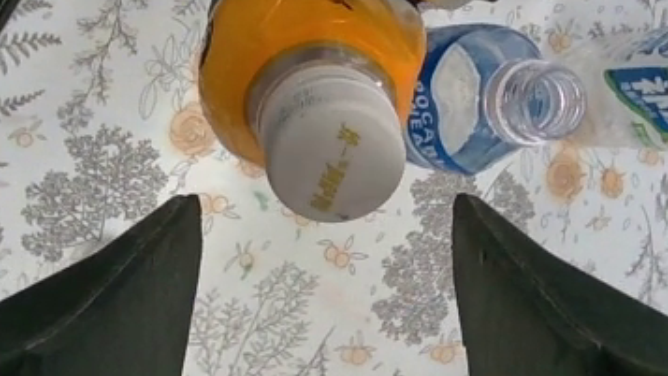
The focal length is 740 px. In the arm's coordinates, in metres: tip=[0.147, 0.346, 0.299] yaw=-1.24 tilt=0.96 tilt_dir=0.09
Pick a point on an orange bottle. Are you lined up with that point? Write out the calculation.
Orange bottle: pixel (313, 55)
Where the gripper would land if lowered vertically: (319, 211)
Gap right in the image ~ 0.002 m
Gap up in the image ~ 0.034 m
Image right, in the arm's axes = (cos(yaw), sin(yaw)) = (cos(-1.24), sin(-1.24)) = (0.325, -0.946)
Image up, in the arm's axes = (-sin(yaw), cos(yaw)) = (0.946, 0.325)
Move = gap right * image right + gap up * image up = 0.002 * (0.325, -0.946) + 0.034 * (0.946, 0.325) = (0.033, 0.009) m
Target = tip + move = (0.147, 0.346) + (0.033, 0.009) = (0.180, 0.355) m
Length of the move = sqrt(0.033**2 + 0.009**2) = 0.034 m
Lined up (within 0.02 m)? 0.034 >= 0.02, so no
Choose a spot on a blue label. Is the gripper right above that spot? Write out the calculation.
Blue label: pixel (650, 90)
Where the gripper would land if lowered vertically: (319, 211)
Gap right in the image ~ 0.240 m
Gap up in the image ~ 0.047 m
Image right, in the arm's axes = (cos(yaw), sin(yaw)) = (cos(-1.24), sin(-1.24)) = (0.325, -0.946)
Image up, in the arm's axes = (-sin(yaw), cos(yaw)) = (0.946, 0.325)
Move = gap right * image right + gap up * image up = 0.240 * (0.325, -0.946) + 0.047 * (0.946, 0.325) = (0.122, -0.212) m
Target = tip + move = (0.147, 0.346) + (0.122, -0.212) = (0.269, 0.134) m
Length of the move = sqrt(0.122**2 + (-0.212)**2) = 0.245 m
Lined up (within 0.02 m)? 0.245 >= 0.02, so no
